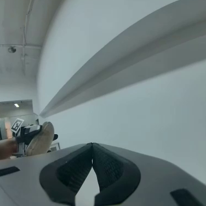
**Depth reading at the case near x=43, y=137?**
23 centimetres

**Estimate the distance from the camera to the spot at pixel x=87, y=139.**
81 centimetres

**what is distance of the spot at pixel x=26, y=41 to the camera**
125 centimetres

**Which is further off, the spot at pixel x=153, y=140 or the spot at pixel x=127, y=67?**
the spot at pixel x=127, y=67

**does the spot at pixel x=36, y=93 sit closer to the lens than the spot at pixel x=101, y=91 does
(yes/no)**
no

